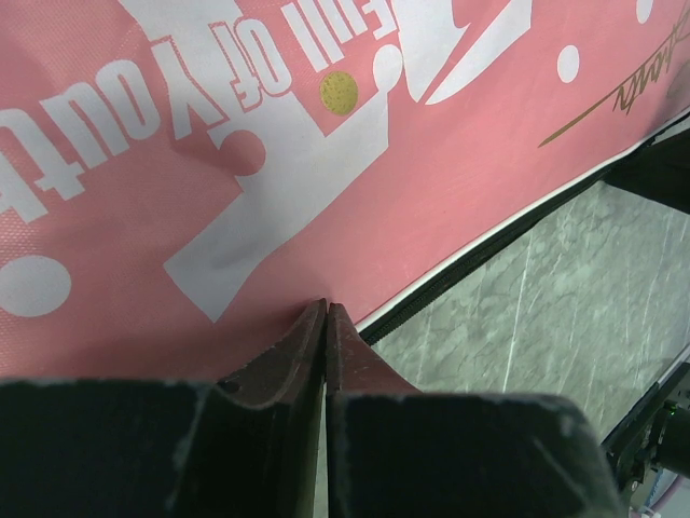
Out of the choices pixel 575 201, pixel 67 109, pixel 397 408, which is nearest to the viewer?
pixel 397 408

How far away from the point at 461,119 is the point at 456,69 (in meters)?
0.019

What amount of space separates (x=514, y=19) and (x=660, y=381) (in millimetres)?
441

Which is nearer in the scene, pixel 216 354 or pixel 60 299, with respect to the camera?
pixel 60 299

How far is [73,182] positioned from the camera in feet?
0.307

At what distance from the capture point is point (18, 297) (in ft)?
0.298

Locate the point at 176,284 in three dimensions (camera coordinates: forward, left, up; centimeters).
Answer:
(11.3, 4.5, -0.6)

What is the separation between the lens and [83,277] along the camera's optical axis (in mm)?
99

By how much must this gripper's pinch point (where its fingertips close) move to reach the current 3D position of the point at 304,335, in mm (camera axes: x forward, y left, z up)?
(-39, 4, -1)

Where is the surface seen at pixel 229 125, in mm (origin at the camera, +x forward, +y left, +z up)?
(108, 30, 35)

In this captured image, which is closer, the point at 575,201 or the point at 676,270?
the point at 575,201

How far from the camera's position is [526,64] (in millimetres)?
176

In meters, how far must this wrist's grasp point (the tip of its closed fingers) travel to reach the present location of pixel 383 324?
0.035

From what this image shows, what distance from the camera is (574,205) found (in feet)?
0.886

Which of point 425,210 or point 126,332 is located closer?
point 126,332

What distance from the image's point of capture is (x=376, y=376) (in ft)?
0.274

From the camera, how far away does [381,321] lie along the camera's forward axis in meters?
0.174

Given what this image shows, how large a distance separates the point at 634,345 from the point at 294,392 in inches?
15.97

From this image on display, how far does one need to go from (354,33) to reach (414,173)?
5.4 cm

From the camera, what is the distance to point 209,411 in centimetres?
3.8

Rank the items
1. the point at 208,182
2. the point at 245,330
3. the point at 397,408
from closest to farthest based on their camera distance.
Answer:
the point at 397,408
the point at 208,182
the point at 245,330

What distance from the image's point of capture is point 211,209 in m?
0.113

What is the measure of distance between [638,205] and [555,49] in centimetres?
21.2

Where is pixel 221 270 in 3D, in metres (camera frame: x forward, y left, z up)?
(0.122, 0.035, -0.002)

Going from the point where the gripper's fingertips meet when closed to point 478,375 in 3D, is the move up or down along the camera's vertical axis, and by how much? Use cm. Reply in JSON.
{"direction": "down", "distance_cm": 4.5}

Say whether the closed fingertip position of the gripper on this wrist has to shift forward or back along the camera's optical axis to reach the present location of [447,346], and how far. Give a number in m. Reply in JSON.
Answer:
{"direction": "forward", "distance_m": 0.064}

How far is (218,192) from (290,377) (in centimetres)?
5.6
